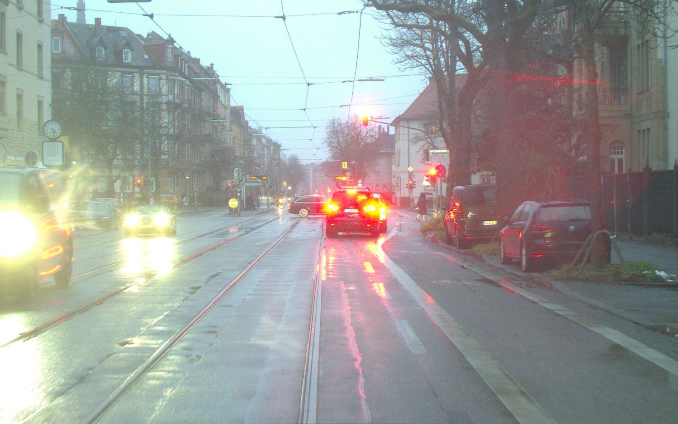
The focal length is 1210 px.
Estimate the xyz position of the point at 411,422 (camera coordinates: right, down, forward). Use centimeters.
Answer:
(51, 145, 825)

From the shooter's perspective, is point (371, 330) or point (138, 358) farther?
point (371, 330)

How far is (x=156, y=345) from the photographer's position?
477 inches

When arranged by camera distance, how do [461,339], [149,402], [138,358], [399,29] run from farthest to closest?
[399,29] > [461,339] > [138,358] > [149,402]

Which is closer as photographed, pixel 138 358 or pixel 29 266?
pixel 138 358

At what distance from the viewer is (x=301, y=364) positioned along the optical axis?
35.2ft

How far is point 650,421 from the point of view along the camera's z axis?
839 cm

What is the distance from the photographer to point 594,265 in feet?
68.0

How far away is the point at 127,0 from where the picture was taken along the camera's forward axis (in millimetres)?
46355

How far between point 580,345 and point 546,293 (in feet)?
23.3

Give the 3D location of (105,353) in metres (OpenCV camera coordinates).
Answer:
(-2.19, 1.37, 11.47)

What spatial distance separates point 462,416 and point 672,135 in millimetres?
47602

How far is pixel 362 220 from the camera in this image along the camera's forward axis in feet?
140

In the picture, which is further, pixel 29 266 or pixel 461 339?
pixel 29 266

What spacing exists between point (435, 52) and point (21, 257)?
120 ft

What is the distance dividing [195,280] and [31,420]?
1269 centimetres

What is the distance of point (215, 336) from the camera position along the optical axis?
42.3 feet

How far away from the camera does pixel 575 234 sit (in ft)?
77.9

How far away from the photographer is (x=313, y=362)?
431 inches

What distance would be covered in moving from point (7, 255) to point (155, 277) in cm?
516

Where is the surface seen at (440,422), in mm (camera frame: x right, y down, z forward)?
(691, 1421, 8072)

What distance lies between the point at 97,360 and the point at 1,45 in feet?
168

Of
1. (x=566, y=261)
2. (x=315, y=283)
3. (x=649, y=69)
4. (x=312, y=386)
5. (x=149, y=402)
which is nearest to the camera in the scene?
(x=149, y=402)
